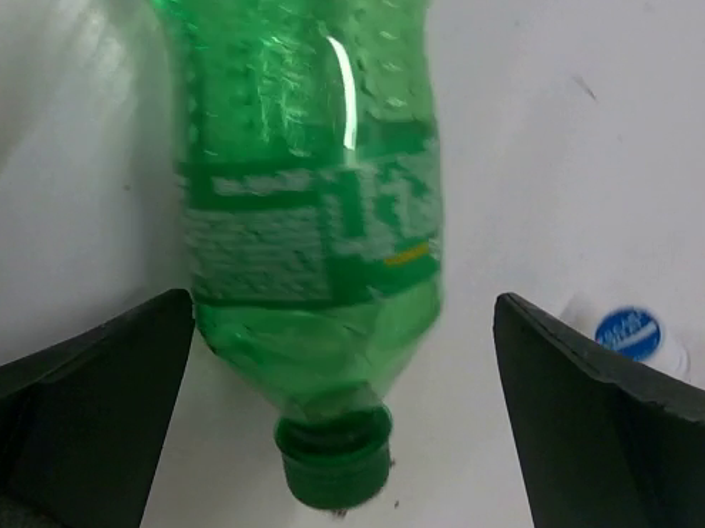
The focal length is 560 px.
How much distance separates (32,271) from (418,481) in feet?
0.530

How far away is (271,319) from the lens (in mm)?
119

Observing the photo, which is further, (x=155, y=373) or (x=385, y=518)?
(x=385, y=518)

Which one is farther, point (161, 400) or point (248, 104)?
point (161, 400)

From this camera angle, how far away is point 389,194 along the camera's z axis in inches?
4.51

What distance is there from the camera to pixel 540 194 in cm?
21.5

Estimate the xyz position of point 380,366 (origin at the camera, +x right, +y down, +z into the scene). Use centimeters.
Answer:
(0.7, 2.3, 13.0)

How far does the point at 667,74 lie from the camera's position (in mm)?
232

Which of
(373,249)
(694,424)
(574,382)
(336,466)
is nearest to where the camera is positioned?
(694,424)

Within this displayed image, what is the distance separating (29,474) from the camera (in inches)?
3.19

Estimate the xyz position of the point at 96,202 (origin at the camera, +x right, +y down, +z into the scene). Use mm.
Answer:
(-64, -15, 139)

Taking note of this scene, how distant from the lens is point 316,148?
4.20 inches

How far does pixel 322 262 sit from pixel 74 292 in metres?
0.072

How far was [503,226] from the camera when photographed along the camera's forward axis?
210 mm

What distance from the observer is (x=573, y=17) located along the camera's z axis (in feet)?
0.648

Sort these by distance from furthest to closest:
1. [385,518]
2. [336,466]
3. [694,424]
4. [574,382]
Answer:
[385,518] → [336,466] → [574,382] → [694,424]

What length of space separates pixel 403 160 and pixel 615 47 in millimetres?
148

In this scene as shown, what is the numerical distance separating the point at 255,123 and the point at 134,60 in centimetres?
4.9

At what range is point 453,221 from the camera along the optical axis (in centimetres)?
19.7

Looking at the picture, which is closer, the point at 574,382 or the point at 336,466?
the point at 574,382

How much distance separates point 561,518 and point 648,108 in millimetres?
195

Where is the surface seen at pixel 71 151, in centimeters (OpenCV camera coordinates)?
(-6.7, -2.7, 13.3)

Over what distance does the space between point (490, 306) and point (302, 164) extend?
13.3cm
